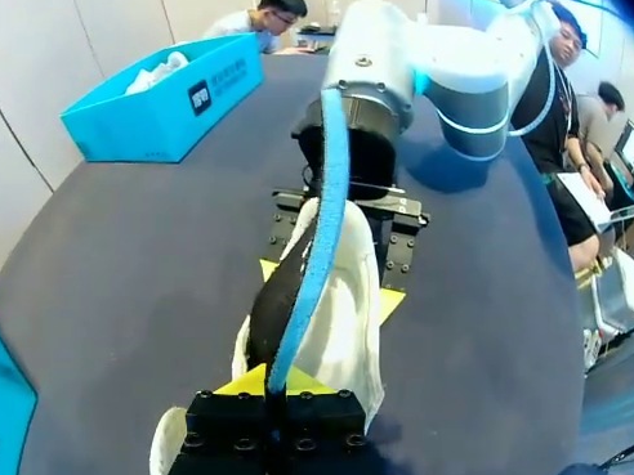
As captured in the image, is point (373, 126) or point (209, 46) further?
point (209, 46)

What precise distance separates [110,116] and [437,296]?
0.529 meters

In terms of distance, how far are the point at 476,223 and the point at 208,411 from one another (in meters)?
0.354

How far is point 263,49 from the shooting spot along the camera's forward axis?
4.158ft

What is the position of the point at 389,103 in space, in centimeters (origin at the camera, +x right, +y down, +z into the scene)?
(6.9, -12.1, 22.0)

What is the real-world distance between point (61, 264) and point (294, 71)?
0.701 m

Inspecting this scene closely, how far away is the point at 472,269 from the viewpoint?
27.1 cm

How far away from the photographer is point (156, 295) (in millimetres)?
248

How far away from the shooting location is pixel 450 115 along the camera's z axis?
270 mm

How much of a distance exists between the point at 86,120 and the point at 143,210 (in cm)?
24.8

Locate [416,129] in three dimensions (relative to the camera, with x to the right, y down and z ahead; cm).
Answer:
(18.7, -19.8, 44.9)

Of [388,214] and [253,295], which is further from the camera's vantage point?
[253,295]

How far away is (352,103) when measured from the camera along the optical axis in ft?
0.539

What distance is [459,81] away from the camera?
21.3cm

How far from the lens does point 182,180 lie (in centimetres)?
36.2

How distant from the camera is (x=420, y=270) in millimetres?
271

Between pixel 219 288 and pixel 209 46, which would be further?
pixel 209 46
